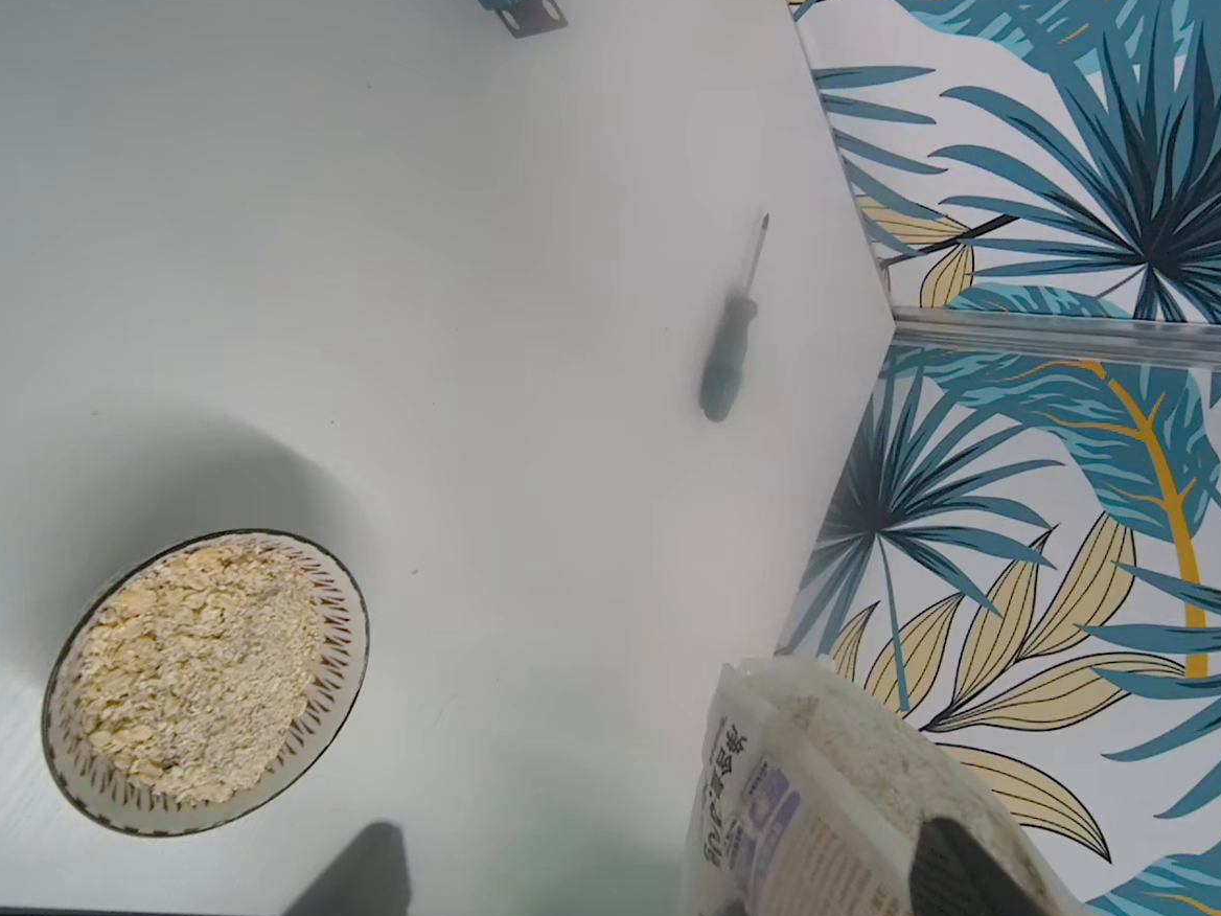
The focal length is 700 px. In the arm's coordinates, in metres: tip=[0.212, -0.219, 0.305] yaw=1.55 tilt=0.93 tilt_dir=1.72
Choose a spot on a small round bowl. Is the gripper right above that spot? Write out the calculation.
Small round bowl: at (118, 803)
Spot straight below the gripper: (29, 433)
Offset right in the picture ≈ -0.015 m, after correcting for the viewing angle (in raw pixels, the point is right of the landing spot)
Offset up in the picture ≈ -0.120 m
Picture right, in the arm's axes = (cos(yaw), sin(yaw)) = (cos(1.55), sin(1.55)) = (0.021, 1.000)
Picture up, in the arm's axes = (-sin(yaw), cos(yaw)) = (-1.000, 0.021)
Move = offset right × picture right + offset up × picture up = -0.015 × (0.021, 1.000) + (-0.120) × (-1.000, 0.021) = (0.120, -0.018) m
Target = tip + move = (0.212, -0.219) + (0.120, -0.018) = (0.332, -0.237) m
Length of the move = √(0.120² + (-0.018)²) = 0.121 m
Lined up (within 0.02 m)? 0.121 ≥ 0.02, so no
